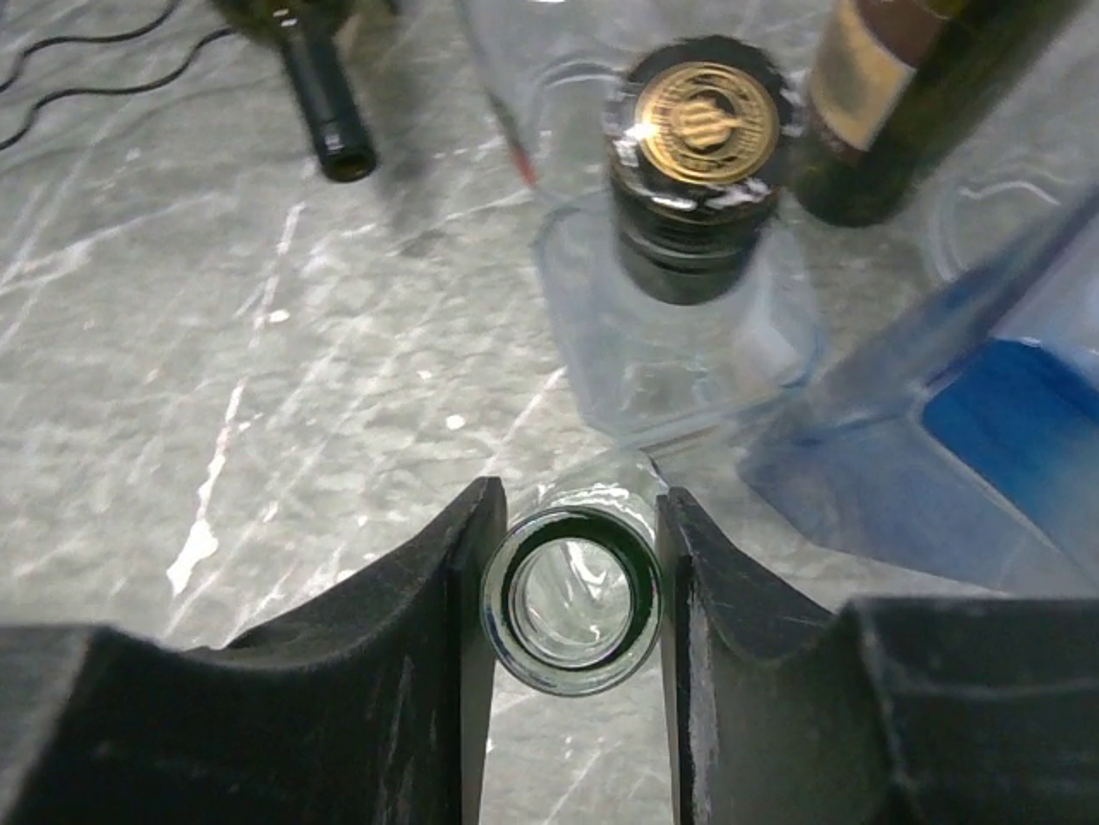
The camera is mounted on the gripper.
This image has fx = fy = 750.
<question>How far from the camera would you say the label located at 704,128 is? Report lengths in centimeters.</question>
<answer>about 10.6 cm</answer>
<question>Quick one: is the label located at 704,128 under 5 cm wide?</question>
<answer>yes</answer>
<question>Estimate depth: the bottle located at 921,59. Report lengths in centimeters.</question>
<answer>about 24.2 cm</answer>
